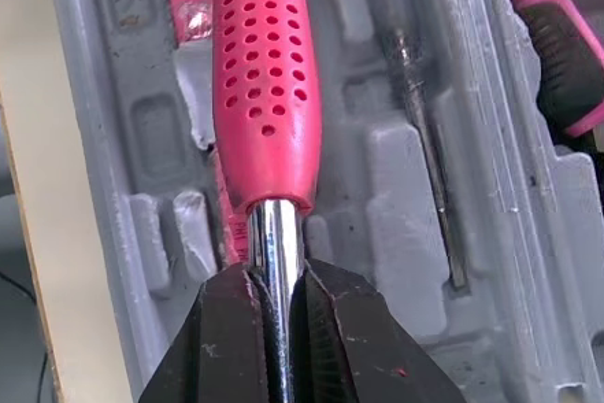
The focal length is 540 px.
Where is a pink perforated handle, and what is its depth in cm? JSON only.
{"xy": [266, 87], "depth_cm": 10.3}
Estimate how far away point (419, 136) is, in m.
0.157
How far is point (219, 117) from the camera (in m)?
0.107
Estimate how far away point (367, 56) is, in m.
0.163
